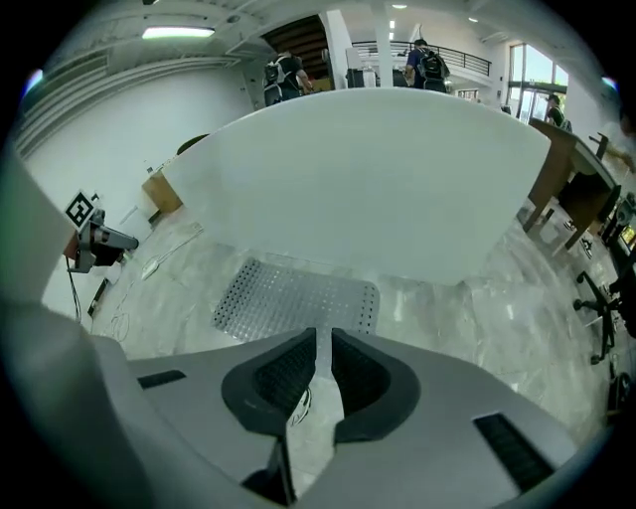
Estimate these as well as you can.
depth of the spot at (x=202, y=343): 50.0 centimetres
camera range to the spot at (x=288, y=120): 27.7 centimetres
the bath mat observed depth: 57.8 centimetres
